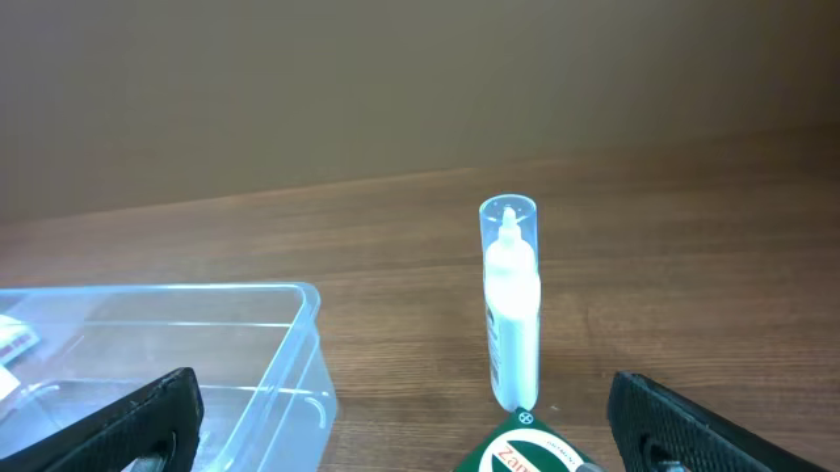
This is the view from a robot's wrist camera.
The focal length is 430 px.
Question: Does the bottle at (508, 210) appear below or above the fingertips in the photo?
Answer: Above

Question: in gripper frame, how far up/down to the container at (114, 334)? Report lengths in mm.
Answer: 129 mm down

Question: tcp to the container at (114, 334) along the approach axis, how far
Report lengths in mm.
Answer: 184 mm

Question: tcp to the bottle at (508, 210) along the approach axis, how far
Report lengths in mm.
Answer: 129 mm

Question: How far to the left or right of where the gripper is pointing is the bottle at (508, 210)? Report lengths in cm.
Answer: 4.6 cm to the right

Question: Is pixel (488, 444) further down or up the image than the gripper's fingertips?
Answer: Down

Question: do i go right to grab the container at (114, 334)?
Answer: No

